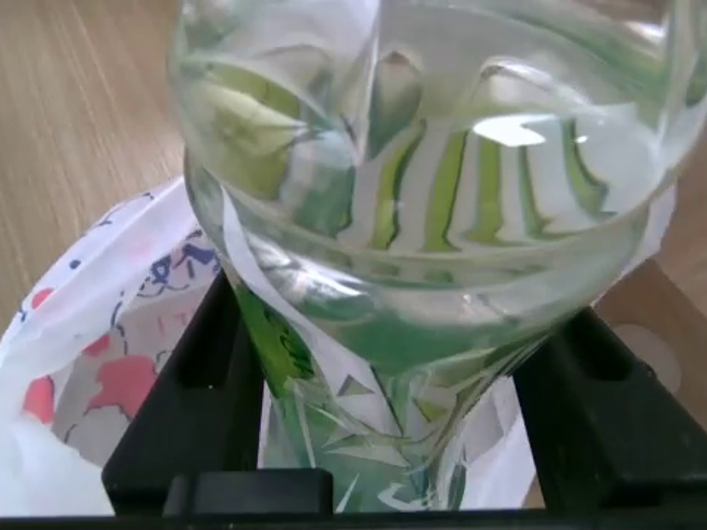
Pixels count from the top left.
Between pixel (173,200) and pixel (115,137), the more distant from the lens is pixel (115,137).
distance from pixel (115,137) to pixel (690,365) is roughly 48.0 cm
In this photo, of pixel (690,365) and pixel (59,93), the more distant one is pixel (59,93).
